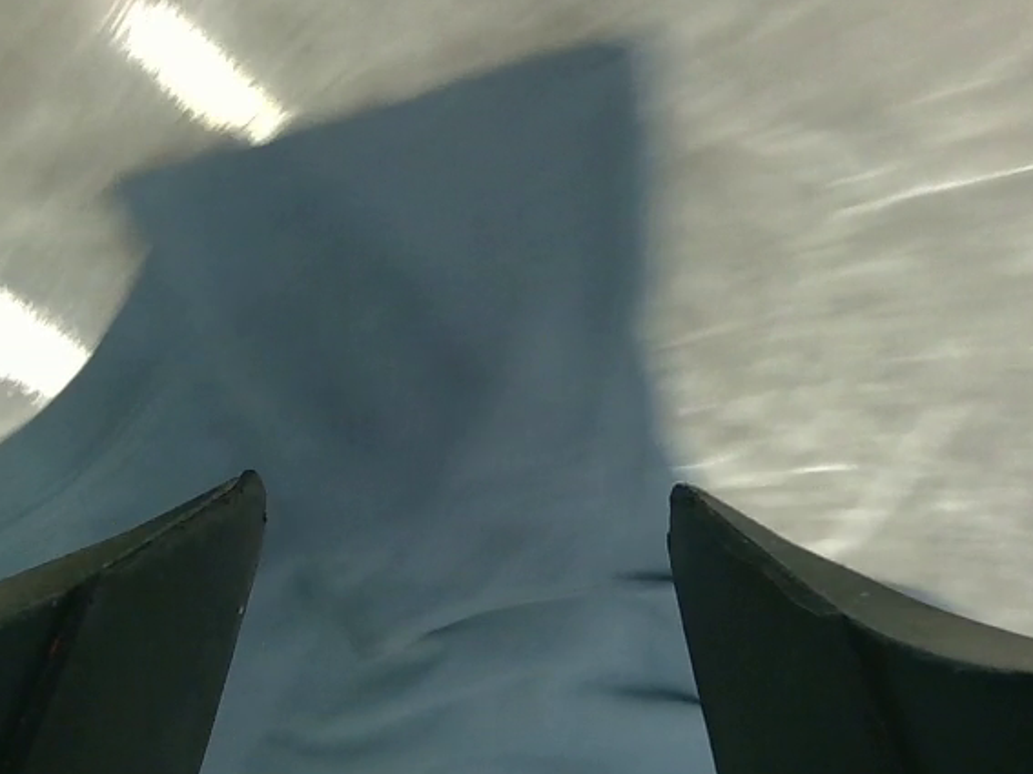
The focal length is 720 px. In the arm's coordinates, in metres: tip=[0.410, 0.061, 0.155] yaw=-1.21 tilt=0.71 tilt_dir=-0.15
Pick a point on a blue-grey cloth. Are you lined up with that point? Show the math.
Blue-grey cloth: pixel (379, 315)
Spot straight below the gripper: (337, 365)
Offset right in the image ~ 0.017 m
Offset up in the image ~ 0.018 m
Image right, in the arm's axes = (cos(yaw), sin(yaw)) = (cos(-1.21), sin(-1.21)) = (0.353, -0.936)
Image up, in the arm's axes = (-sin(yaw), cos(yaw)) = (0.936, 0.353)
Move = offset right * image right + offset up * image up = 0.017 * (0.353, -0.936) + 0.018 * (0.936, 0.353) = (0.023, -0.010) m
Goal = tip + move = (0.410, 0.061) + (0.023, -0.010) = (0.433, 0.051) m
Distance to move = sqrt(0.023**2 + (-0.010)**2) = 0.025 m
Lined up (within 0.02 m)? 0.025 >= 0.02, so no
